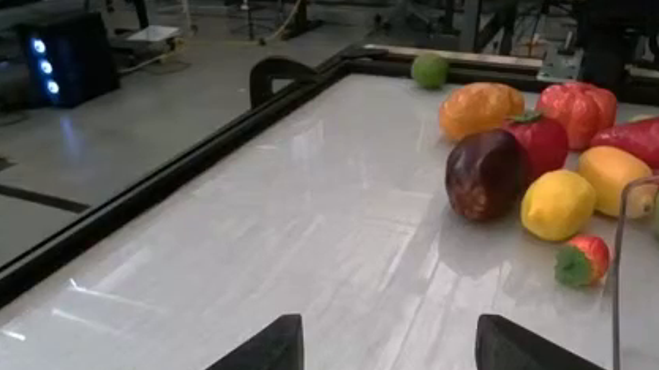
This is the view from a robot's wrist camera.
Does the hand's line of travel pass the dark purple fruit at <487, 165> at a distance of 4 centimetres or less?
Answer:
Nope
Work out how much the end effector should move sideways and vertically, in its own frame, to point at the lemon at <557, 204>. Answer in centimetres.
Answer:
Right by 14.8 centimetres; down by 4.2 centimetres
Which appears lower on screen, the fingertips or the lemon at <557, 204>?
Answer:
The fingertips
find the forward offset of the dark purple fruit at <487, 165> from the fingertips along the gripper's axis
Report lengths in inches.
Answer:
11.9 inches
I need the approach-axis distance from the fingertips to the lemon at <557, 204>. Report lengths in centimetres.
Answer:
27.4 centimetres
